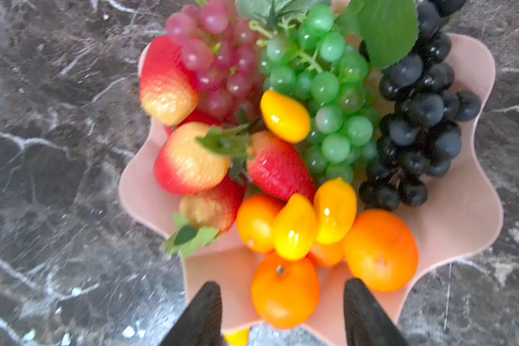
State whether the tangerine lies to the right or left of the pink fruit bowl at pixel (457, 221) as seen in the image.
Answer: left
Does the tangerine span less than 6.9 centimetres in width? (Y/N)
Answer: Y
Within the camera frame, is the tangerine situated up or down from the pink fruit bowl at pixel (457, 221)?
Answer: down
